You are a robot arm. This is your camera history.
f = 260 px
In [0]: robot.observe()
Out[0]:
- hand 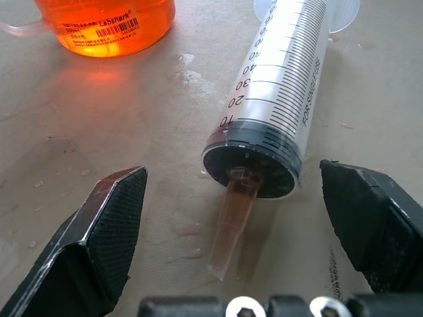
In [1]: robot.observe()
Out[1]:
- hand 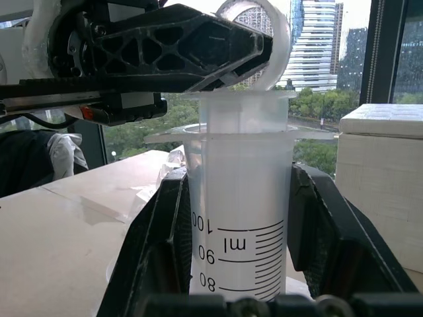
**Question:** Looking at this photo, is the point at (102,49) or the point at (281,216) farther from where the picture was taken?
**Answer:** the point at (102,49)

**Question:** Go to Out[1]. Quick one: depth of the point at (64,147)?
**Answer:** 1010 mm

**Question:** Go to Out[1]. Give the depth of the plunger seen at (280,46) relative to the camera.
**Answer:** 73 mm

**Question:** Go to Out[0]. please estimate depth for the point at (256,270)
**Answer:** 94 mm

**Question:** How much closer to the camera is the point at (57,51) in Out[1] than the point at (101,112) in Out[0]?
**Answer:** 31 mm

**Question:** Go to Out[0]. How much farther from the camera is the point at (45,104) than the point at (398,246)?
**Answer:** 93 mm

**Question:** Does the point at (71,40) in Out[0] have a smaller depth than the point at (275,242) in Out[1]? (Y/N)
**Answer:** N

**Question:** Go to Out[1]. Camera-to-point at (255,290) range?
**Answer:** 83 mm

